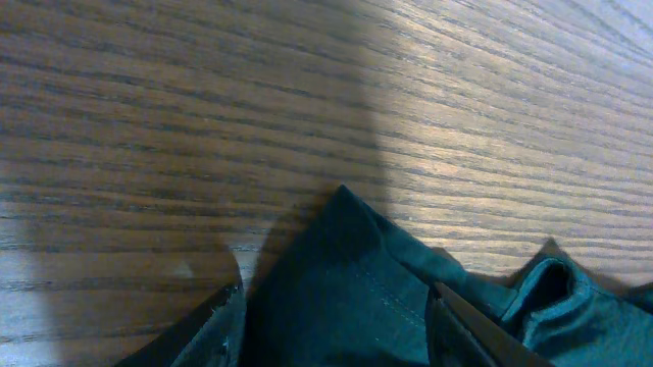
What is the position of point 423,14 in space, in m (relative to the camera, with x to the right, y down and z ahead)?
(0.032, -0.057, 0.110)

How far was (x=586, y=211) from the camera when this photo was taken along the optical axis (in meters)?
0.17

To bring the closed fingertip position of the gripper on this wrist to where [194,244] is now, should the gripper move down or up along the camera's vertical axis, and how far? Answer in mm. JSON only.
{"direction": "up", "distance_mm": 17}

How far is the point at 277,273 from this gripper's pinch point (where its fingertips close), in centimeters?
1.8

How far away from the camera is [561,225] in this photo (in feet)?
0.53

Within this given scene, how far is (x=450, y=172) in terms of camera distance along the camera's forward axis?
0.13 m

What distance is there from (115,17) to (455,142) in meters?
0.11

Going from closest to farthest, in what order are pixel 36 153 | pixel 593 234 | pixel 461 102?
1. pixel 36 153
2. pixel 461 102
3. pixel 593 234

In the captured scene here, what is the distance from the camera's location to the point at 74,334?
8.3cm

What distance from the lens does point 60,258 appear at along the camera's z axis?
0.259 feet

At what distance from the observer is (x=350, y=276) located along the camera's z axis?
11.3cm

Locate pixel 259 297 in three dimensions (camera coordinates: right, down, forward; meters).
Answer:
(-0.021, 0.035, 0.101)

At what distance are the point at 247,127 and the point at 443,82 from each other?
7.1 centimetres

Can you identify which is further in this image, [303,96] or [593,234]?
[593,234]

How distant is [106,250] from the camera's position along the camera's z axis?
8.3cm

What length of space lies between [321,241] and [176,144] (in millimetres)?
52

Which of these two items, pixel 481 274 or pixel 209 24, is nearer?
pixel 209 24

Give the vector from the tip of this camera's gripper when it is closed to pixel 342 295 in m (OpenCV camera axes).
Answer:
(0.005, 0.004, 0.017)

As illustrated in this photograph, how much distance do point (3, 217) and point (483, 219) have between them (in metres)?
0.15

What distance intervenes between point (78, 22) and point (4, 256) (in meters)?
0.06

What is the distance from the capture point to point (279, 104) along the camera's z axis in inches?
3.73

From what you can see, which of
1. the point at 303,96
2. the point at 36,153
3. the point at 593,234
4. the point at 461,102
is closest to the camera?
the point at 36,153

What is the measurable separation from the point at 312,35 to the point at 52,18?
2.40 inches

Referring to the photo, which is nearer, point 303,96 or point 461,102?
point 303,96

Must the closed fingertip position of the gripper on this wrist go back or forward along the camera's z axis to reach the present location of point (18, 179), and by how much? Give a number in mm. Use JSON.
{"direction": "back", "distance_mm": 22}

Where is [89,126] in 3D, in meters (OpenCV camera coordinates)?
(-0.057, -0.013, 0.077)

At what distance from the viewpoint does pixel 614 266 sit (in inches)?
7.42
